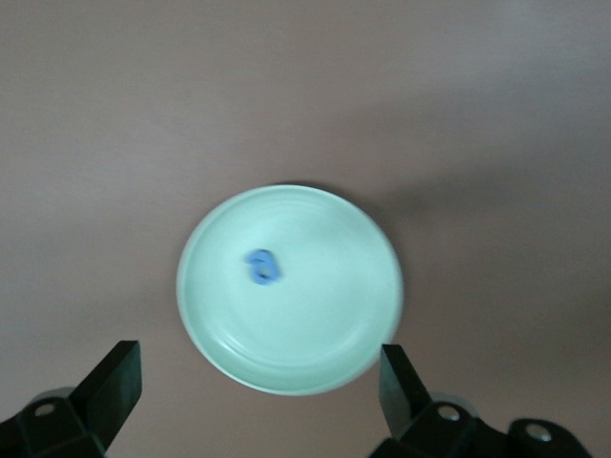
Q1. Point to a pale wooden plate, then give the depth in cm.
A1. Pale wooden plate not found

